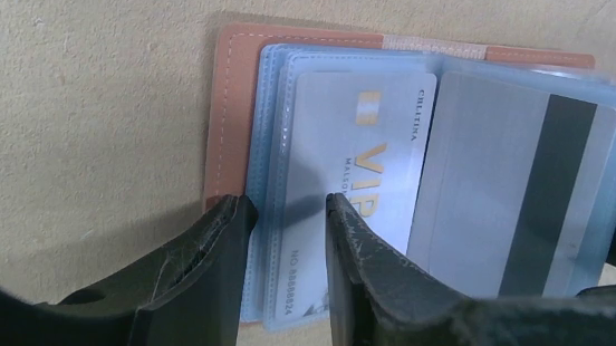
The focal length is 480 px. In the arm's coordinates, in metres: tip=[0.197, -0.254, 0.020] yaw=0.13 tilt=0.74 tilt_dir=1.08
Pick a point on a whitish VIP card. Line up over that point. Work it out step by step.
Whitish VIP card: at (368, 152)
Going straight down, the gripper lands at: (283, 203)
Error right in the image ≈ 0.031 m
Error up in the image ≈ 0.012 m
Image right, in the arm's axes = (cos(yaw), sin(yaw)) = (cos(0.13), sin(0.13)) = (0.992, 0.130)
Image up, in the arm's axes = (-sin(yaw), cos(yaw)) = (-0.130, 0.992)
Move = error right × image right + error up × image up = 0.031 × (0.992, 0.130) + 0.012 × (-0.130, 0.992) = (0.029, 0.016) m
New position = tip + move = (0.197, -0.254) + (0.029, 0.016) = (0.226, -0.238) m
Length of the move = √(0.029² + 0.016²) = 0.033 m
Lined up before moving (within 0.02 m)? 0.033 ≥ 0.02, so no
